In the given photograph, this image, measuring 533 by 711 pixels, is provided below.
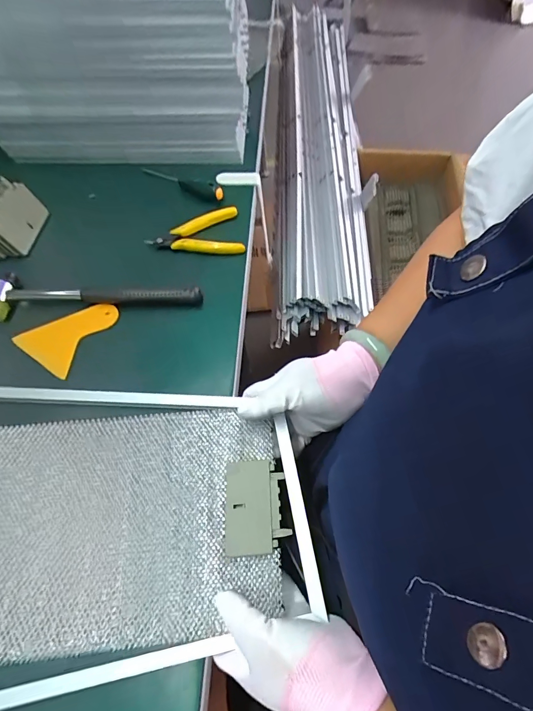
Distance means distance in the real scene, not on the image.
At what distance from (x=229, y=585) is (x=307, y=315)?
18.35 inches

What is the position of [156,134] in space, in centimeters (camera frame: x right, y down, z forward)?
(-14.3, -28.5, 59.9)

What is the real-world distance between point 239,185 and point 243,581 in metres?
0.524

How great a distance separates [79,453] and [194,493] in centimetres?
12.1

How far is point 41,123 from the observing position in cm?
61.4

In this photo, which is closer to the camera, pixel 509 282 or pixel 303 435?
pixel 509 282

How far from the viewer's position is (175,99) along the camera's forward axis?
1.861 feet

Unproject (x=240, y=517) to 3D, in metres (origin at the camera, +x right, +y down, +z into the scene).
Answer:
(-0.023, 0.149, 0.304)

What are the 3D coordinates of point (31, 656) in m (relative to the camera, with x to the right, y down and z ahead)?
(-0.181, 0.235, 0.257)

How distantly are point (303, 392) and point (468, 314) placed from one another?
0.161 meters

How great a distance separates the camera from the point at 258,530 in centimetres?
29.4

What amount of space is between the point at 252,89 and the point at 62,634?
2.856 feet

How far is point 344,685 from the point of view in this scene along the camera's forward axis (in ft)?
0.598

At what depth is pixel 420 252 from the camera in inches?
14.76

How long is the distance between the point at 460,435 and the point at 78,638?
322 mm

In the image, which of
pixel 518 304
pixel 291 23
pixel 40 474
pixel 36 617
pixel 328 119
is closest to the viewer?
pixel 518 304

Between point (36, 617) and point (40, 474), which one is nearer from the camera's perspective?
point (36, 617)

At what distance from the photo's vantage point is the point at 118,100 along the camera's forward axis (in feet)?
1.894

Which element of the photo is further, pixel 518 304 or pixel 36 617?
pixel 36 617

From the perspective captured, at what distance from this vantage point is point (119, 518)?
32.2 centimetres

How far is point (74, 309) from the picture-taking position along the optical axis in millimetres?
468

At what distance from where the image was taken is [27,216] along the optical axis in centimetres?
54.6

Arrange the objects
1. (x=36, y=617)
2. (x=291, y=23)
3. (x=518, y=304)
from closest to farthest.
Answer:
(x=518, y=304)
(x=36, y=617)
(x=291, y=23)
